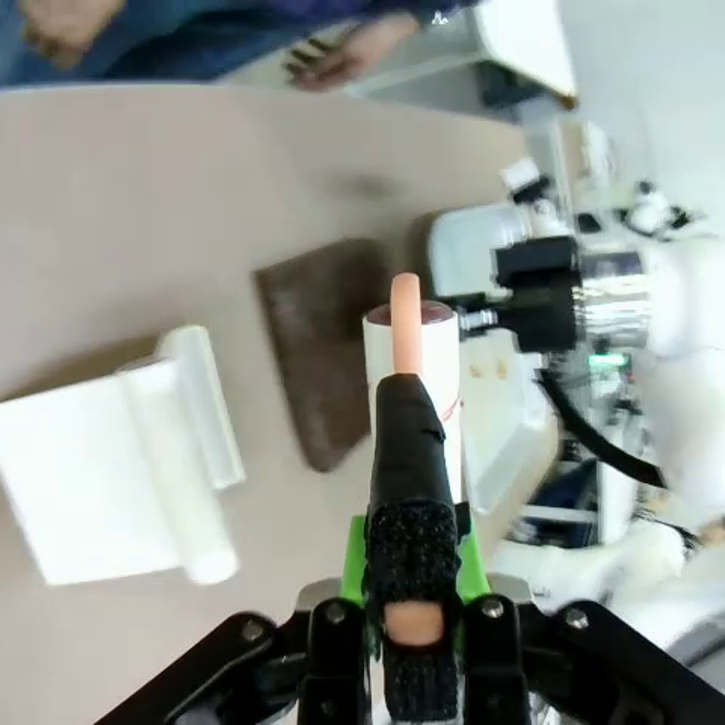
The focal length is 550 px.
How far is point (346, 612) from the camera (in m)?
0.10
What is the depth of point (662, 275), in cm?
36.2
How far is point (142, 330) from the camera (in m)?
0.31
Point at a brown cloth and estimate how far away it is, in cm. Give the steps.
Position in the image: (316, 295)
Opposite edges: (316, 249), (364, 435)
Size in the image = sqrt((364 - 316)^2 + (435 - 249)^2) = 192 px
Real size ≈ 16.0 cm
Depth = focal length * real size / size in the image = 550 * 16.0 / 192 = 45.8 cm
